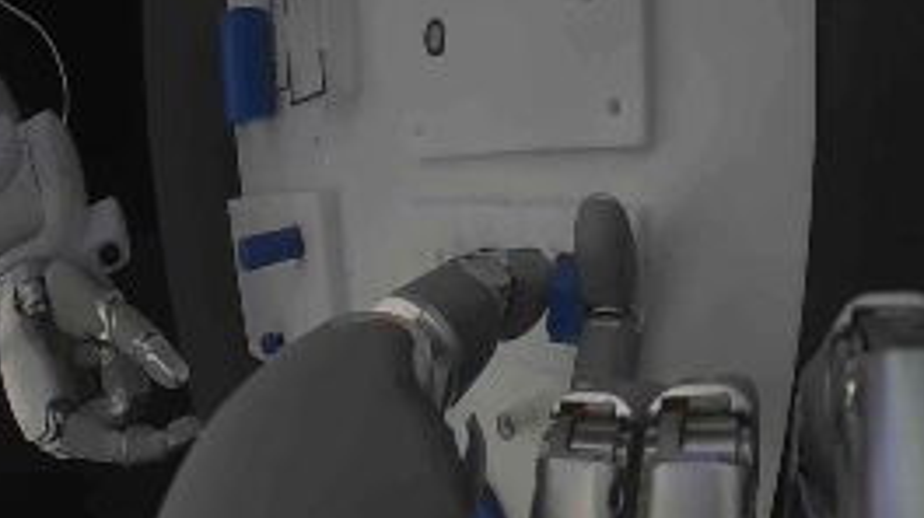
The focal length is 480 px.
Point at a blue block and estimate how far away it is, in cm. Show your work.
Location: (243, 33)
Opposite edges: (248, 8), (248, 120)
Size in pixels = 120 − 8 = 112 px
True size ≈ 5.8 cm
Depth = focal length × true size ÷ size in pixels = 480 × 5.8 ÷ 112 = 24.9 cm
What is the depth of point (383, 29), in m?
0.20
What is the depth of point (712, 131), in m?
0.13
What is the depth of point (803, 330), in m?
0.13
